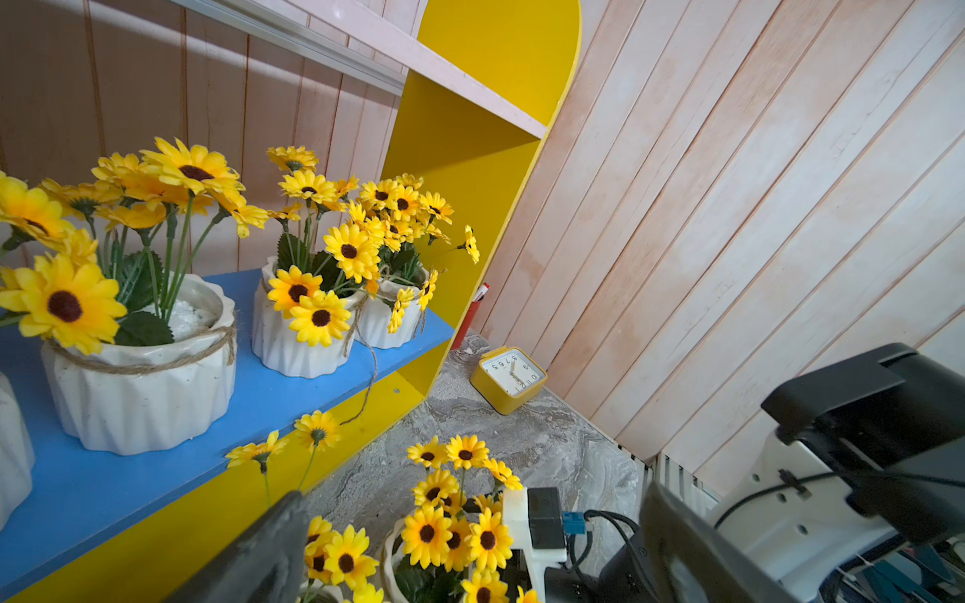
Tell me the width of the yellow clock at x=507, y=380 in the real world. I need it in centimeters. I'd put it at 11.4cm.
Of the two, the twine at x=229, y=331 and the yellow clock at x=507, y=380, which is closest to the camera? I'd say the twine.
What's the range from the camera to the blue board at x=95, y=493 (centimeters)? 19.1cm or so.
